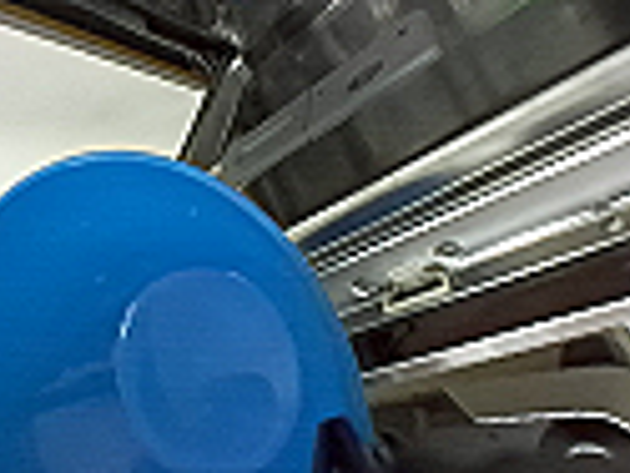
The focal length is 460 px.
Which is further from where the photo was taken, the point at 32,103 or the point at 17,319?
the point at 32,103

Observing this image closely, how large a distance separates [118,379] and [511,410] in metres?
0.470

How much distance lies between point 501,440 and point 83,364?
1.563 feet

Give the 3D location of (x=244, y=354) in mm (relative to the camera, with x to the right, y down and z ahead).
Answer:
(-29, 49, 186)

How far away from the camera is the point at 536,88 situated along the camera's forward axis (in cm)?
19.0

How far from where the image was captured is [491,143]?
20.5 centimetres

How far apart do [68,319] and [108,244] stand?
0.044m

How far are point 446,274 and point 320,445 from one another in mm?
162

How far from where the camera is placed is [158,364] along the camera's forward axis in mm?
200

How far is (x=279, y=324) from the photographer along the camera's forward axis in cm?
17.4

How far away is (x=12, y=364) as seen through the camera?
188 mm

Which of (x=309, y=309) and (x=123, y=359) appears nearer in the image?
(x=309, y=309)

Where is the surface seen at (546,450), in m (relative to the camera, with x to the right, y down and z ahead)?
(0.239, 0.223, 0.491)

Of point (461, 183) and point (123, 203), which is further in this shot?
point (461, 183)

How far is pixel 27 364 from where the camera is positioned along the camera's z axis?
19.1 centimetres

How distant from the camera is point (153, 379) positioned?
200mm

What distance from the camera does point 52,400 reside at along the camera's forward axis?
0.192m

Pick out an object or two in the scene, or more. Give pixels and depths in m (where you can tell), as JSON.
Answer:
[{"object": "blue bowl", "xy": [138, 324], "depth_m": 0.202}, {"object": "dishwasher", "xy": [466, 118]}]
